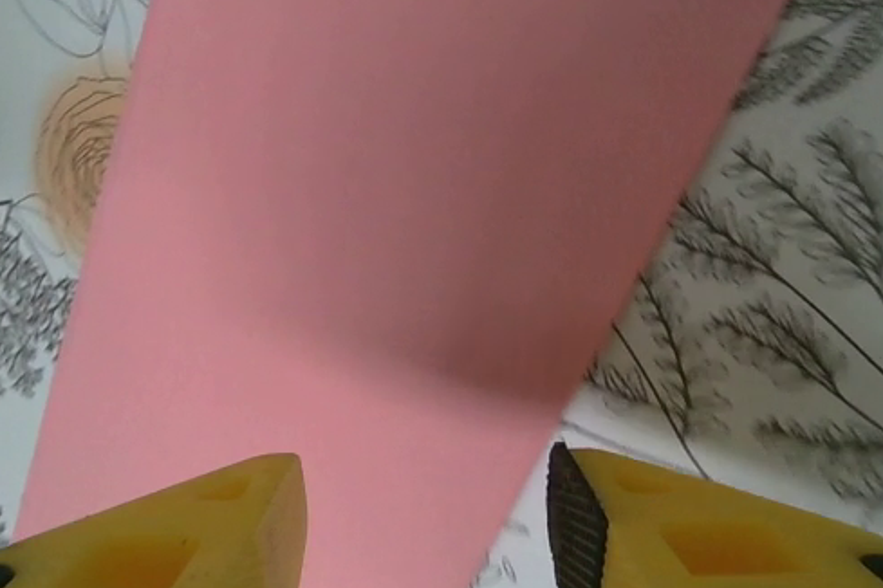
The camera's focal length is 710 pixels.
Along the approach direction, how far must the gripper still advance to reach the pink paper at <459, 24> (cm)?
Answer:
3.8
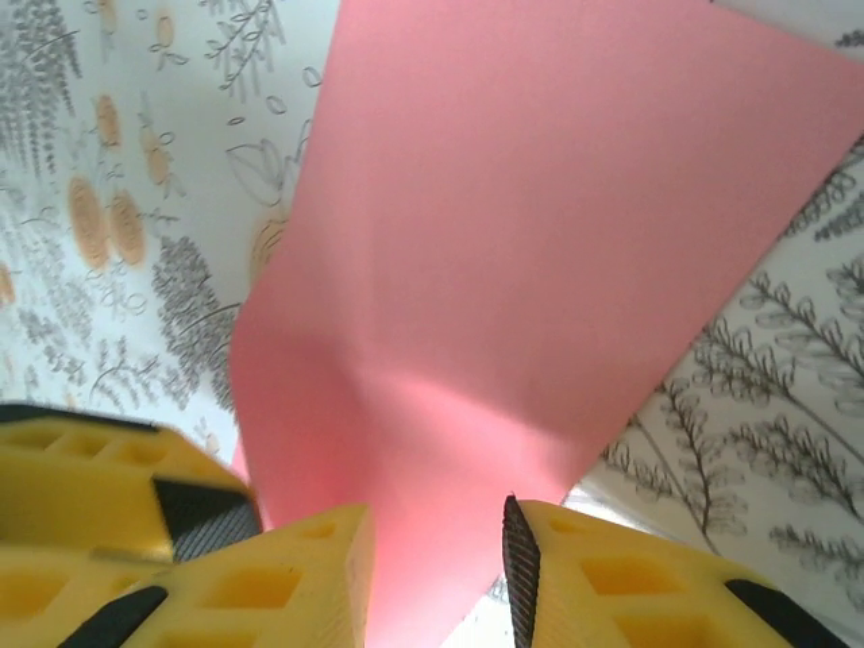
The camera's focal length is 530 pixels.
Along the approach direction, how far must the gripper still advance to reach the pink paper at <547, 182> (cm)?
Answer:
2.3
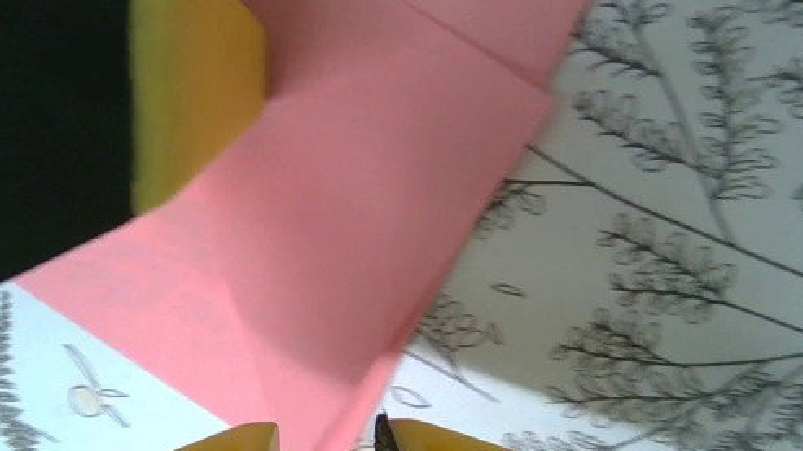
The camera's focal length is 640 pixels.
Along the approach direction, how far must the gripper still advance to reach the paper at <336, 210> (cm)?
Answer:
3.0
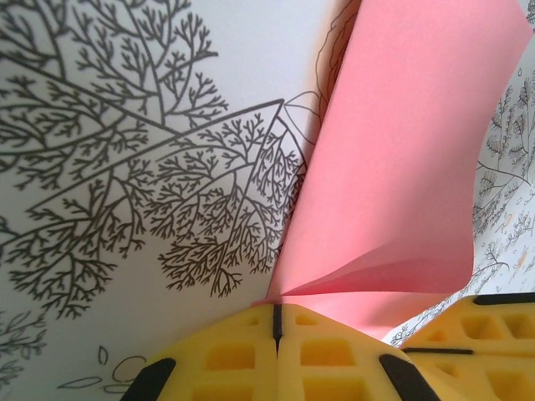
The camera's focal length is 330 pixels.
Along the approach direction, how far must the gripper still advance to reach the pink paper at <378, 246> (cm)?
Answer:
2.7
